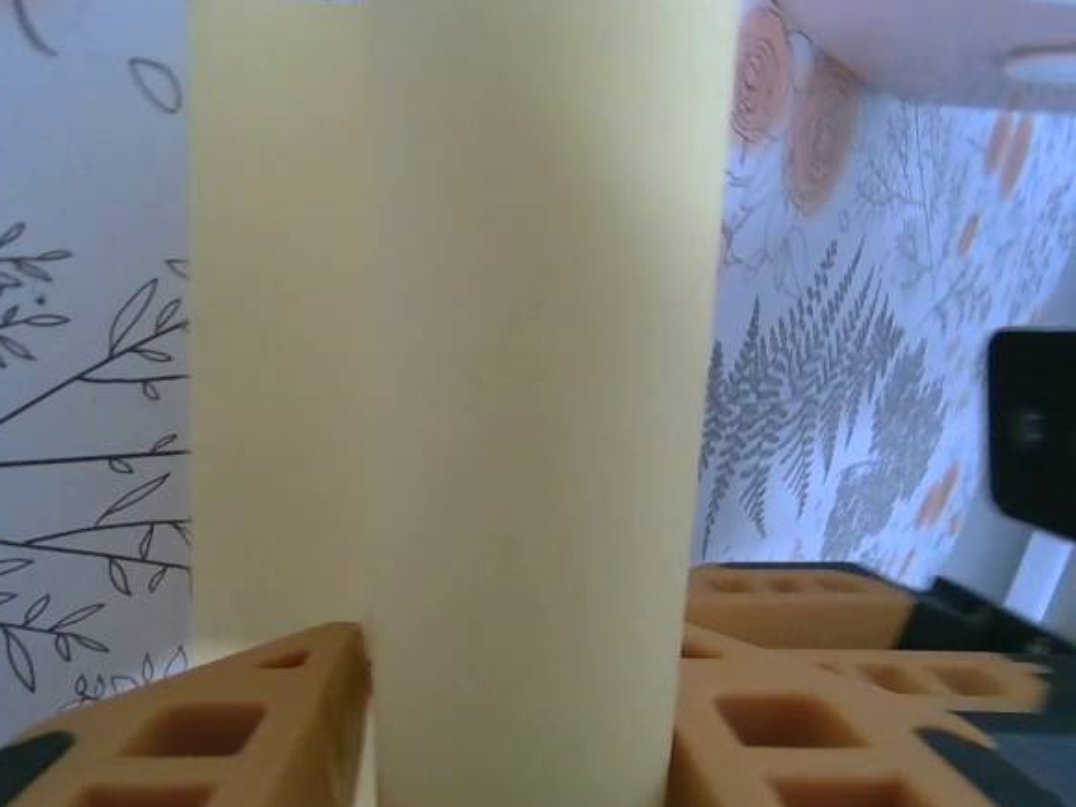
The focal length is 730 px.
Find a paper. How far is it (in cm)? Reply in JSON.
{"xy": [546, 86], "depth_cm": 4.6}
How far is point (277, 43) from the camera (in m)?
0.08
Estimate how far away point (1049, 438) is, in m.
0.14
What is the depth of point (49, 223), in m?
0.07
